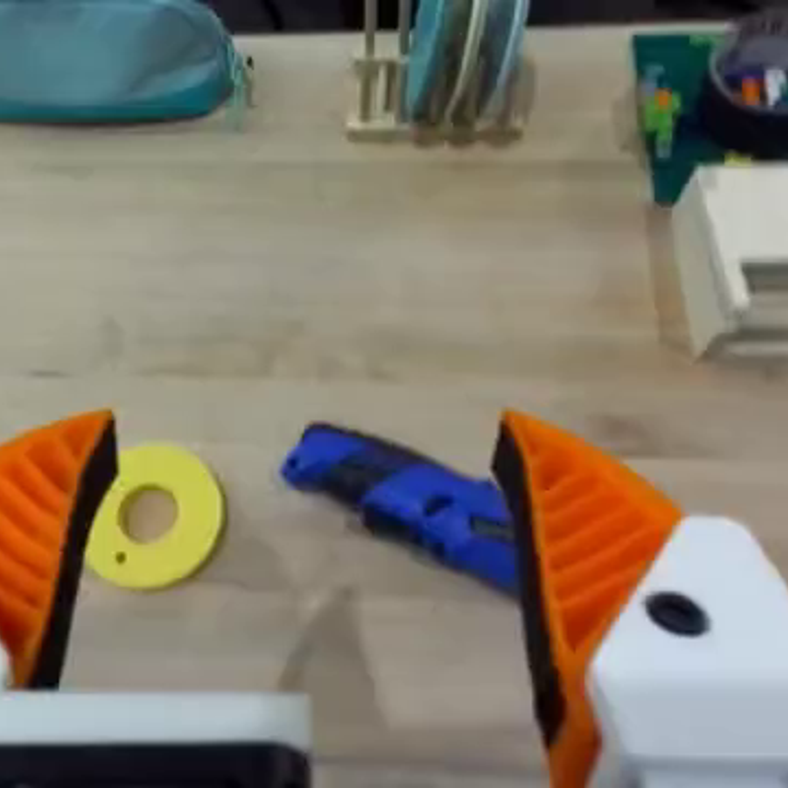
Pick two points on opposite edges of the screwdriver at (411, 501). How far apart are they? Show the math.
Actual size ~ 5.2 cm
Endpoints: (393, 539), (432, 458)
Size in the image = sqrt((432 - 393)**2 + (539 - 458)**2) = 90 px
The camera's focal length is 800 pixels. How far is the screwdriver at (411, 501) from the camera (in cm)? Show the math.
Distance from the camera = focal length * actual size / size in the image = 800 * 5.2 / 90 = 46.2 cm
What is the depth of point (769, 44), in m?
0.540
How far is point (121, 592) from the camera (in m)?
0.479
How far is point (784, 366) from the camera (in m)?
0.499
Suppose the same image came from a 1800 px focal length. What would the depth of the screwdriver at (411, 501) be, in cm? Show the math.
Distance from the camera = focal length * actual size / size in the image = 1800 * 5.2 / 90 = 104.0 cm
